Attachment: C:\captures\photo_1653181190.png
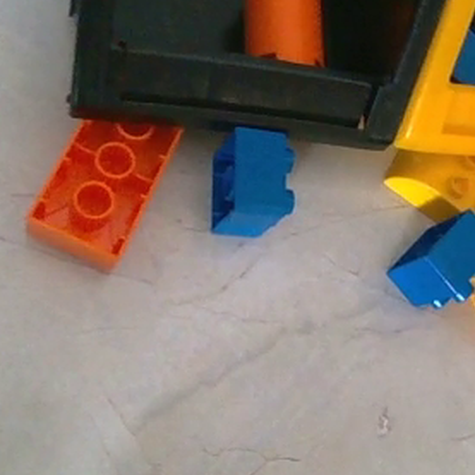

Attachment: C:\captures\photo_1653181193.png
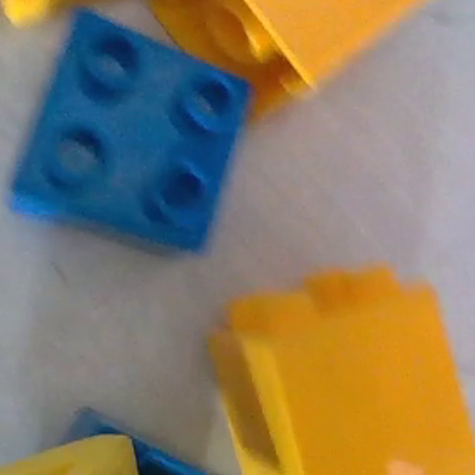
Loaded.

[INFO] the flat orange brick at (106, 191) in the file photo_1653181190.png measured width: 32 mm
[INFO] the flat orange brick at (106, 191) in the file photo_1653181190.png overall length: 49 mm
